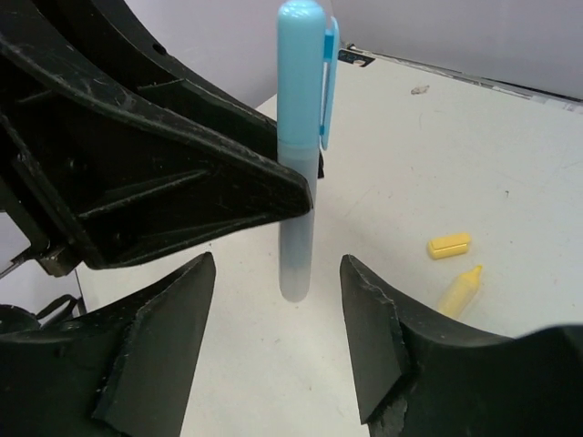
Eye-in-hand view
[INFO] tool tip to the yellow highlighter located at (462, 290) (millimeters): 288
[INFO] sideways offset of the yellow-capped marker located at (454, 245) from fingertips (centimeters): 18.6 right
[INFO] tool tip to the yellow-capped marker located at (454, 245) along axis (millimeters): 151
